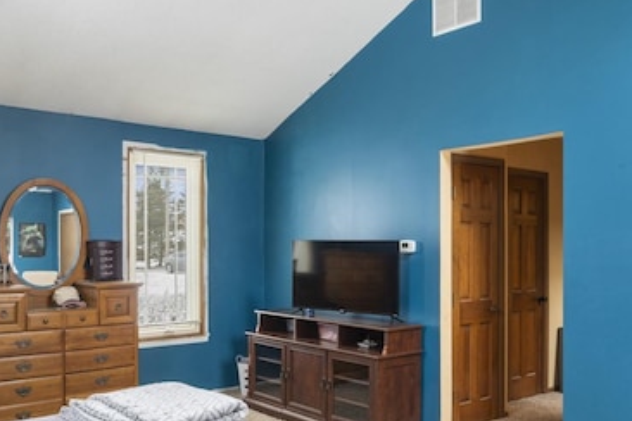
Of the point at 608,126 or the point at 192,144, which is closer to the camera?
the point at 608,126

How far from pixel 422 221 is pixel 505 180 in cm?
93

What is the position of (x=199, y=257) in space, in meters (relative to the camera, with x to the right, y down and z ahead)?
(-1.05, 0.43, 5.63)

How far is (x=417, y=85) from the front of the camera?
4.73 metres

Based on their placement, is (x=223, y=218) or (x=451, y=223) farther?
(x=223, y=218)

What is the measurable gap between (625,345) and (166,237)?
3599mm

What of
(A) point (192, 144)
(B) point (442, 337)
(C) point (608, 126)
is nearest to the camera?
(C) point (608, 126)

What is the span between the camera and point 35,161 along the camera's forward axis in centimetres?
475

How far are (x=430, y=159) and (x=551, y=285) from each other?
7.30 feet

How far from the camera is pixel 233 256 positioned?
230 inches

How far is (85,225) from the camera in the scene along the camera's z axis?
4.92 m

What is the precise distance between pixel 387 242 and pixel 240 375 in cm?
198

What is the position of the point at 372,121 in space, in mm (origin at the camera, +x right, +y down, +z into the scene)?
(429, -686, 5042)

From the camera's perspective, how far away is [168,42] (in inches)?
177

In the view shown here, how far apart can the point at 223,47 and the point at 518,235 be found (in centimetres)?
302

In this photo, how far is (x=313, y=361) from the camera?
15.4 ft

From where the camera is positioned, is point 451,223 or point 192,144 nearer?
point 451,223

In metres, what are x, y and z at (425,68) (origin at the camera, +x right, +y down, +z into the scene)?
(0.78, -1.01, 4.69)

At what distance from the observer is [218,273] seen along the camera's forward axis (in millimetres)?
5723

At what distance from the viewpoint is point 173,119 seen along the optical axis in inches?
212

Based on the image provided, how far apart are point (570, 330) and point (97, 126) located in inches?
149

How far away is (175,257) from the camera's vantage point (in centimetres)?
552

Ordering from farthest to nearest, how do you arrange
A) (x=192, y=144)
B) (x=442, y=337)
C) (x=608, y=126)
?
(x=192, y=144) → (x=442, y=337) → (x=608, y=126)
